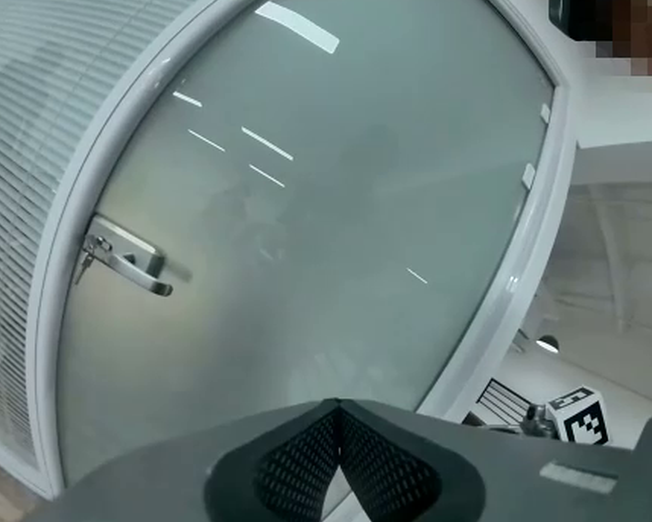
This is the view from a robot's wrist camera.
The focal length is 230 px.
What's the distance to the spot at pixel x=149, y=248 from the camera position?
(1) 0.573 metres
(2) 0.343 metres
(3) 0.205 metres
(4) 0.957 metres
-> (2)
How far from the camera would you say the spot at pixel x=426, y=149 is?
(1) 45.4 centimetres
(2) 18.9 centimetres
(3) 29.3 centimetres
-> (1)
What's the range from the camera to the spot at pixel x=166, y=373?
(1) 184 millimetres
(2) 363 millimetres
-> (2)
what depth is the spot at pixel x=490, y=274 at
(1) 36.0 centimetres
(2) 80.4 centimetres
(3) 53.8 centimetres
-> (3)
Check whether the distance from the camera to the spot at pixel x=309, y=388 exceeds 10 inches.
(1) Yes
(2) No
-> (1)
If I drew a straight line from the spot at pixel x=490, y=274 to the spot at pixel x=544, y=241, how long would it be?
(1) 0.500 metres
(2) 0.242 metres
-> (2)
